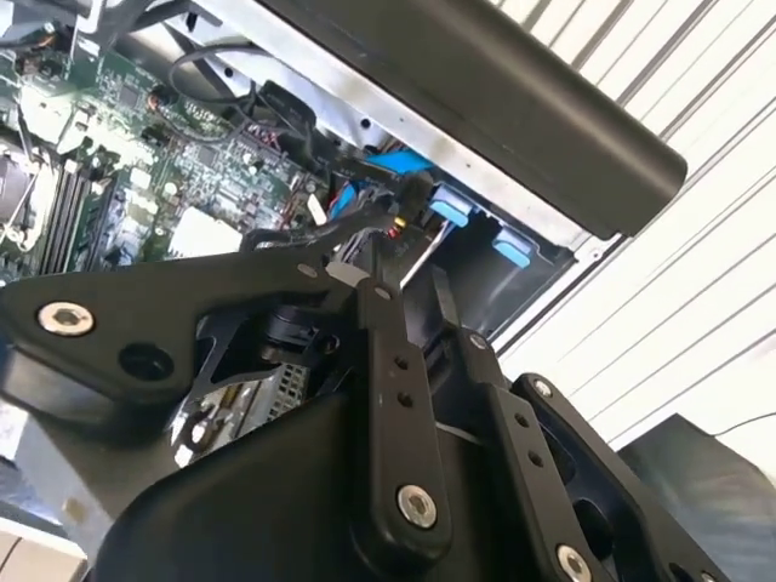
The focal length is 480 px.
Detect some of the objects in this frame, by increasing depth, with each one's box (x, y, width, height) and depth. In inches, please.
- black plastic object: [261, 0, 425, 239]; 6.0 in
- black plastic object: [331, 158, 70, 30]; 6.1 in
- black plastic object: [404, 215, 170, 123]; 9.8 in

